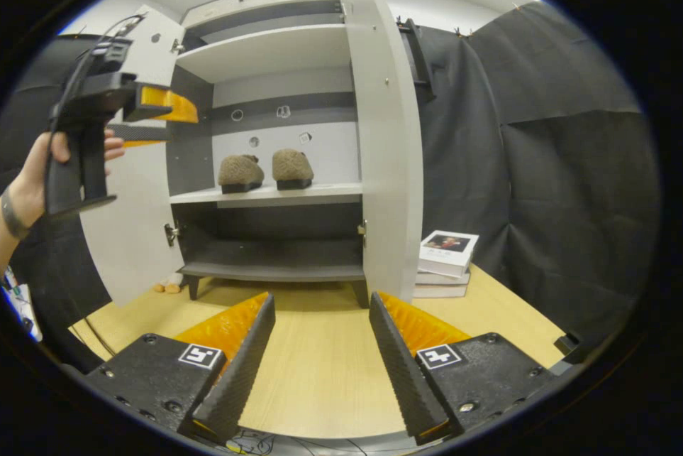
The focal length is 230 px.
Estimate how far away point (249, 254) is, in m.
0.563
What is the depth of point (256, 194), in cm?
43.7
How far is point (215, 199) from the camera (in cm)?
45.4
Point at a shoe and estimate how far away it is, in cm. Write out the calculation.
Position in the image: (292, 171)
Opposite edges: (273, 170), (311, 167)
Apparent size = √((311 − 273)² + (170 − 167)²) = 38 px
Real size ≈ 7.3 cm
Depth = focal length × real size ÷ apparent size = 230 × 7.3 ÷ 38 = 44.2 cm
